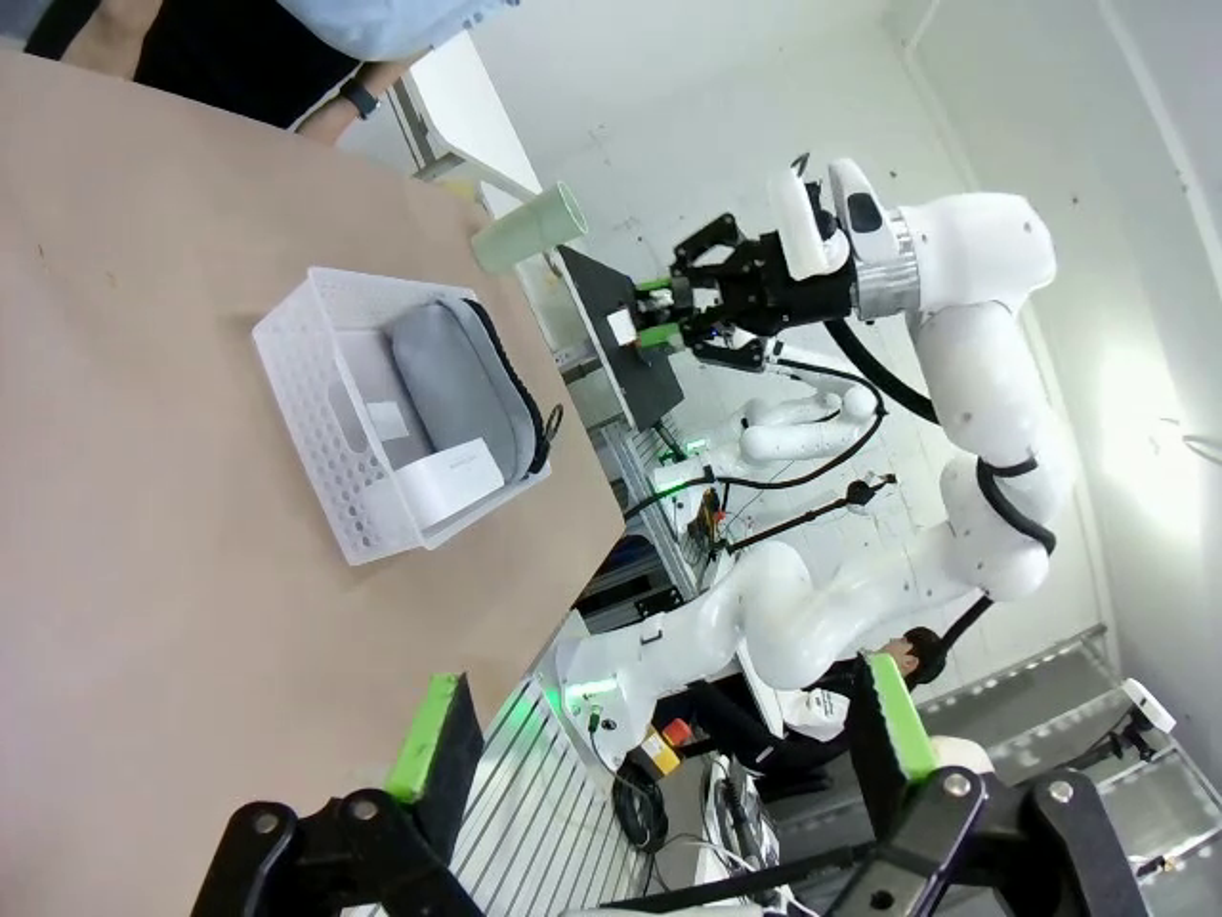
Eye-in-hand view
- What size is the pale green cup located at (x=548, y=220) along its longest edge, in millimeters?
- The estimate for the length of the pale green cup located at (x=548, y=220) is 169 millimeters.
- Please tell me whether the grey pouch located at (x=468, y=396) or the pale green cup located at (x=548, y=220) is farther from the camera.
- In terms of distance to the camera, between the grey pouch located at (x=468, y=396) and the pale green cup located at (x=548, y=220) the larger belongs to the pale green cup.
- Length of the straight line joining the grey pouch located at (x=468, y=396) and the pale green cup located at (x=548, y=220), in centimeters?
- The estimated distance from the pale green cup located at (x=548, y=220) to the grey pouch located at (x=468, y=396) is 42.8 centimeters.
